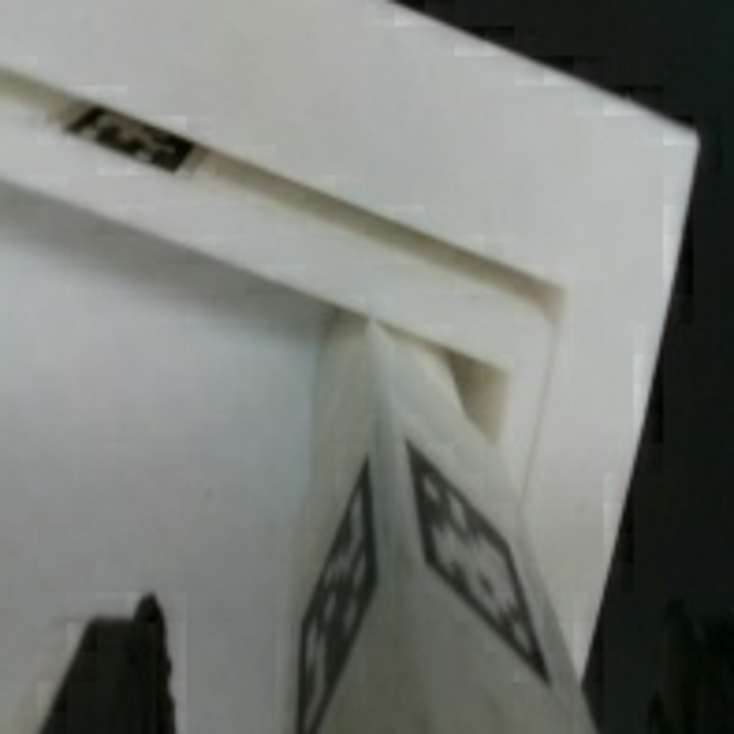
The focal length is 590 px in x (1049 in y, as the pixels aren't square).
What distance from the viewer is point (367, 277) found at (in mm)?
105

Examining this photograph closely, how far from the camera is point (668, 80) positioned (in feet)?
0.427

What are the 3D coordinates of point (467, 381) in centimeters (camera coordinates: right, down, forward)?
(2.0, 0.2, 11.9)

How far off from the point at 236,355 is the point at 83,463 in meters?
0.038

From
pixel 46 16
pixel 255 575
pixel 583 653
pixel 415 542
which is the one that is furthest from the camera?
pixel 255 575

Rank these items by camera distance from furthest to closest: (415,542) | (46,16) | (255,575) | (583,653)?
(255,575) → (583,653) → (46,16) → (415,542)

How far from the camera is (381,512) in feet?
0.224

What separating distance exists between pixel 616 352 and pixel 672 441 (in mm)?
48

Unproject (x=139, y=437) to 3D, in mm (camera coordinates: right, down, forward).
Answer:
(-52, 9, 136)

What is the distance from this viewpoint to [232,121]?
9.9cm

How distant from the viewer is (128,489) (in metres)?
0.139

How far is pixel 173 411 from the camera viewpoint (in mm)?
135

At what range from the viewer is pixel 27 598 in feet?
0.468

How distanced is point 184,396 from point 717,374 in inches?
5.05

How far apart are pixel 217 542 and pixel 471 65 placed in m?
0.087

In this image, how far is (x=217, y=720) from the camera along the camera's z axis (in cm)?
15.3

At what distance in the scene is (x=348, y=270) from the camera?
0.105 meters

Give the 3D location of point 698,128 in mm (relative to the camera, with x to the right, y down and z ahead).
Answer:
(75, -30, 133)

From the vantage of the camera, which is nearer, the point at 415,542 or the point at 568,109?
the point at 415,542

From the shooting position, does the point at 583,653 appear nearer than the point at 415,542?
No

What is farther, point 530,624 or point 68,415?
point 68,415

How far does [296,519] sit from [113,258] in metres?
0.053
